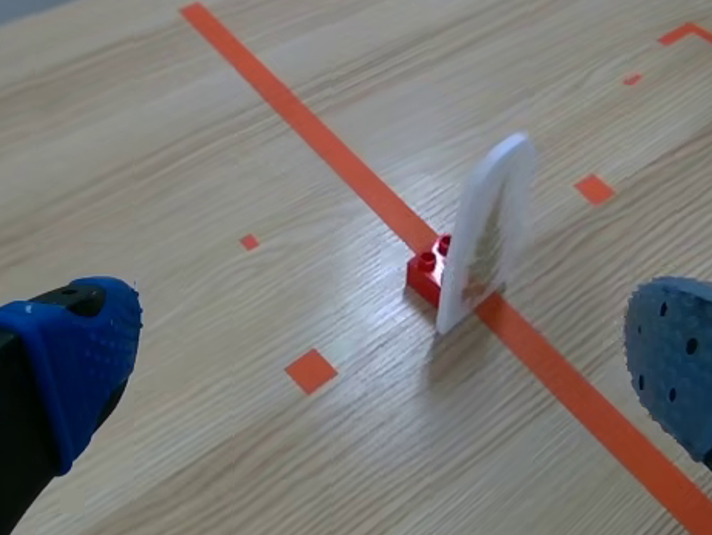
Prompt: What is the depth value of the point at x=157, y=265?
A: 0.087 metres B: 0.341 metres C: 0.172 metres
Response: B

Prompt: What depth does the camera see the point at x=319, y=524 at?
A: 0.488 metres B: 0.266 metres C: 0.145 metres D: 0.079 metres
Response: B

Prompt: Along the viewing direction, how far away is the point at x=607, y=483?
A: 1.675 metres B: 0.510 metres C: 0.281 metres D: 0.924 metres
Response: C

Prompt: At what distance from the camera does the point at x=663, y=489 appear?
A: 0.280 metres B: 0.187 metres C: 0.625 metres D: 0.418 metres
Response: A

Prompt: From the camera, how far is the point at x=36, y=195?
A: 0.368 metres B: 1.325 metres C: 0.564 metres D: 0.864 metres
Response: A

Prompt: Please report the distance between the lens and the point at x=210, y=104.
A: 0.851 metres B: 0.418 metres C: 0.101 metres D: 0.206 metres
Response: B

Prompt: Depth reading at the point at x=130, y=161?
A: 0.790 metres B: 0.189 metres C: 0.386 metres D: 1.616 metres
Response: C

